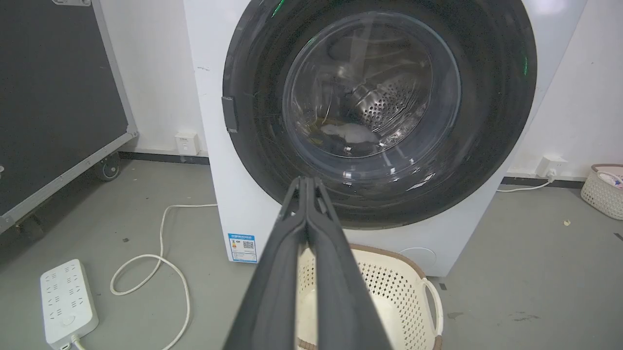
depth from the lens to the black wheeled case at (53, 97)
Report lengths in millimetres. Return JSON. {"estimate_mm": 700}
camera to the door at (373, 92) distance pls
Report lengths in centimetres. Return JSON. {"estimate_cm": 44.2}
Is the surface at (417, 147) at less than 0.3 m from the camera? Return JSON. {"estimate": false}
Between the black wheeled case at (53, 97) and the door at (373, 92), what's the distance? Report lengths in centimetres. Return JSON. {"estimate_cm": 95.4}
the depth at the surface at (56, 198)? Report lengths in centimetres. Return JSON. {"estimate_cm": 91.7}
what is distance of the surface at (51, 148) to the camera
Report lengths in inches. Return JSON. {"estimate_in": 27.9}
